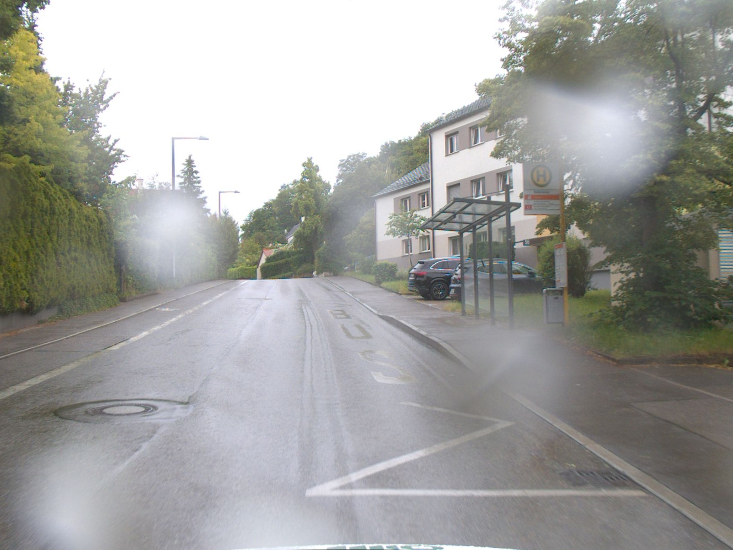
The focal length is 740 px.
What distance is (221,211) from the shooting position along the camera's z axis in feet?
223

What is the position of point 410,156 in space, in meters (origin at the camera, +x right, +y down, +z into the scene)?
(3.78, -9.71, 63.92)

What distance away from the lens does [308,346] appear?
14.2 metres

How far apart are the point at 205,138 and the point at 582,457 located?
124ft

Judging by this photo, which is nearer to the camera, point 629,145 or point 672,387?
point 672,387

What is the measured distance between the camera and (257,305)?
27.0 m

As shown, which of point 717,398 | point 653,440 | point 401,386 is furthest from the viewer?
point 401,386

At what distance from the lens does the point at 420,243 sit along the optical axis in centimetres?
4996

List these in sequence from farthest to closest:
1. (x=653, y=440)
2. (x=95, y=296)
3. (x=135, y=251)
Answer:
(x=135, y=251)
(x=95, y=296)
(x=653, y=440)

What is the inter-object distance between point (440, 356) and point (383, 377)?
251 centimetres

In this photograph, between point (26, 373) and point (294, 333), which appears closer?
point (26, 373)

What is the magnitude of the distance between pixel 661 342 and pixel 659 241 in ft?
6.91

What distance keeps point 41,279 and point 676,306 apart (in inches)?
549

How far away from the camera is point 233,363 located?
39.3 ft

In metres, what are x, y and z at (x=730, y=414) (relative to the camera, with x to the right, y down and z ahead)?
(3.57, 1.30, 7.37)

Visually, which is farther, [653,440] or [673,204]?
[673,204]

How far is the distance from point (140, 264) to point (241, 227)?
131 feet

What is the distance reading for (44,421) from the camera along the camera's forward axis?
7343 mm

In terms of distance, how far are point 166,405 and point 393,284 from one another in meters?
28.6

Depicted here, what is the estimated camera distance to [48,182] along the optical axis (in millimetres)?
18487

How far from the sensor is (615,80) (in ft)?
35.9

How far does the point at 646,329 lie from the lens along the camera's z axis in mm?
12101

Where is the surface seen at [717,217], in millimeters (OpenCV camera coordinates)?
(6599, -1043, 14107)
